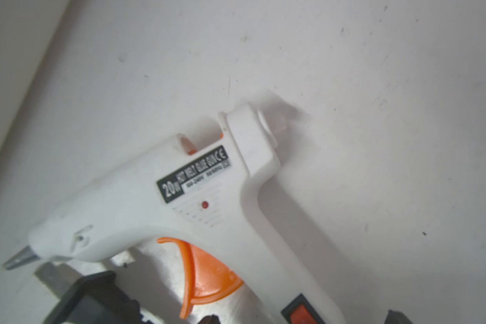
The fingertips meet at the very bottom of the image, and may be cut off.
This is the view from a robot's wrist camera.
If the gripper moves 3 centimetres in the direction it points, is it still short of the orange trigger @ 207,275, or not? -> No
What's the left-right and up-down distance between where the gripper is pointing and the barrel label @ 193,175? -> Left 3.7 centimetres, up 5.2 centimetres
How far left or right of the fingertips is the orange trigger @ 207,275? -> Left 3.8 centimetres
how far to strafe and how far to raise or lower to aim at the red rocker switch @ 305,320 -> Right 0.6 centimetres, up 0.4 centimetres
What's the remaining forward stroke to the barrel label @ 193,175? -> About 1.9 centimetres
